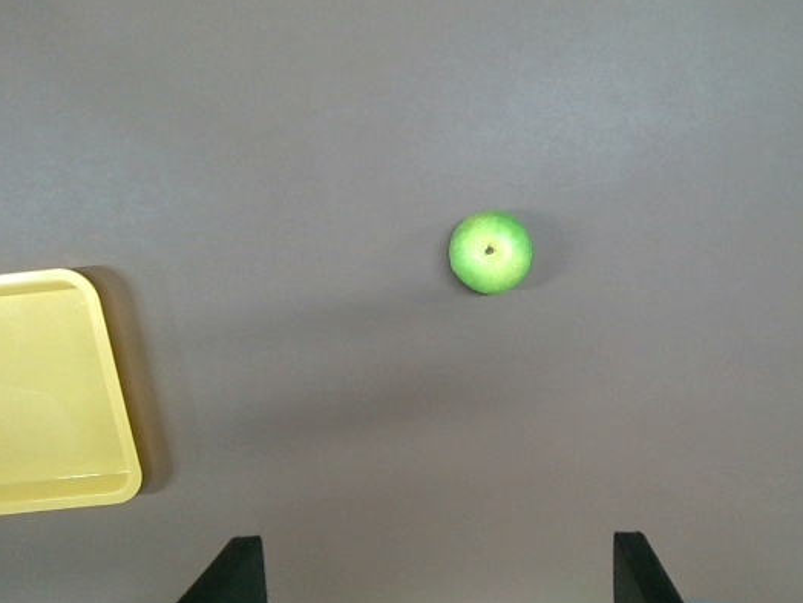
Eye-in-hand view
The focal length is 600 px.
how far r the fingers from the apple at (x=491, y=252)
Answer in inches.

16.0 inches

